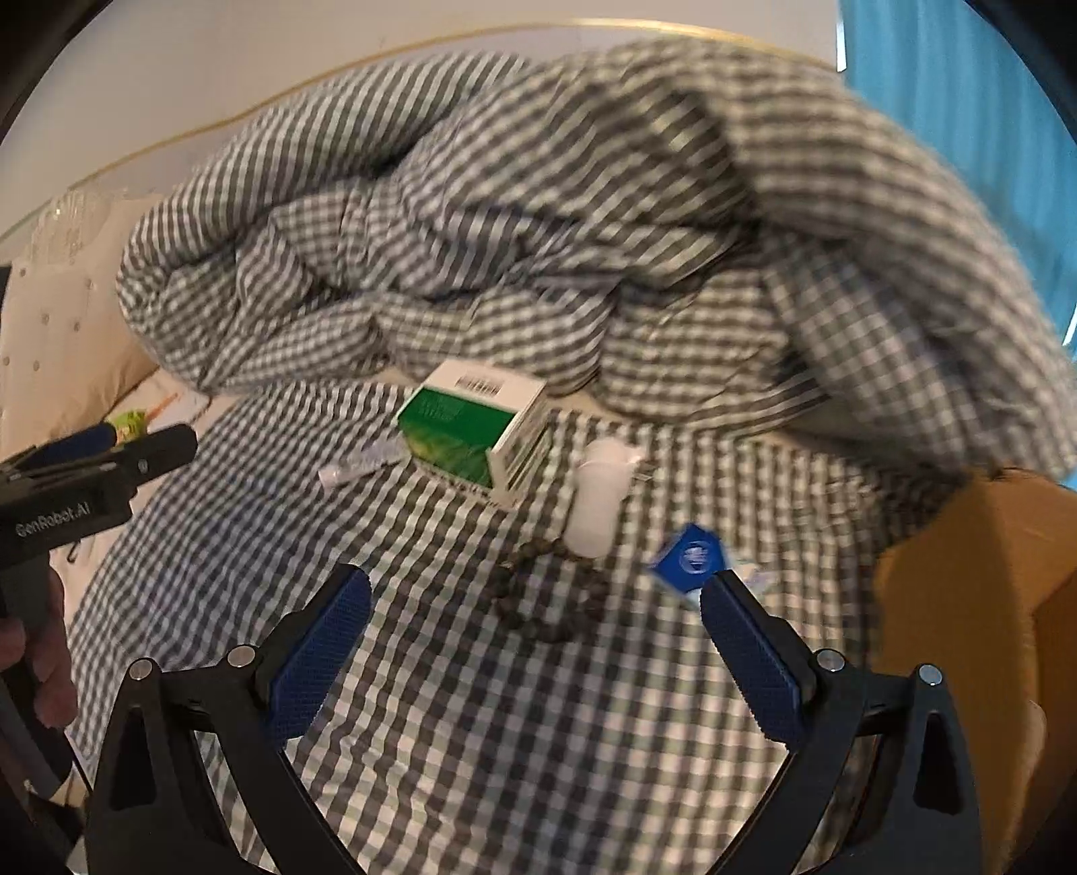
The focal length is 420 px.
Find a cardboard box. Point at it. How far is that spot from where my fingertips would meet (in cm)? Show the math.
Where the fingertips would meet: at (542, 566), depth: about 12.9 cm
Cardboard box: at (476, 423), depth: about 28.6 cm
Ahead = object depth - fingertip depth = 28.6 - 12.9 = 15.7 cm
Right of the fingertips: about -4.4 cm
Down from the fingertips: about -5.6 cm
Distance = sqrt(ahead^2 + right^2 + down^2) = sqrt(15.7^2 + (-4.4)^2 + (-5.6)^2) = 17.2 cm
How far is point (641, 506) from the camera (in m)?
0.317
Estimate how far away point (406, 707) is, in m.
0.209
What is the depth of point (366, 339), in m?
0.430
